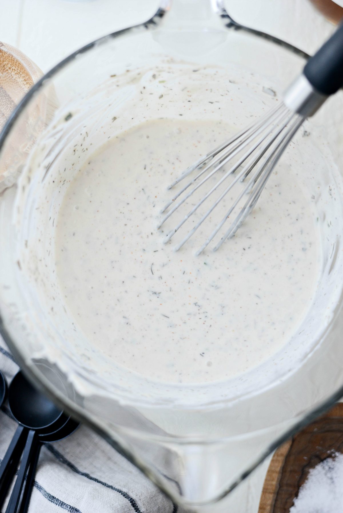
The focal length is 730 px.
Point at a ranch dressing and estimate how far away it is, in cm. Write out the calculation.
Pixel: (182, 284)
Opposite edges: (67, 188), (295, 332)
Size in the image = √((295 − 67)² + (332 − 188)²) = 270 px
Physical size ≈ 12.5 cm
Depth = focal length × physical size ÷ size in the image = 730 × 12.5 ÷ 270 = 33.8 cm
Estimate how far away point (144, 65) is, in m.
0.325
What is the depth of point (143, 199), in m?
0.341
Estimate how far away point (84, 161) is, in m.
0.350
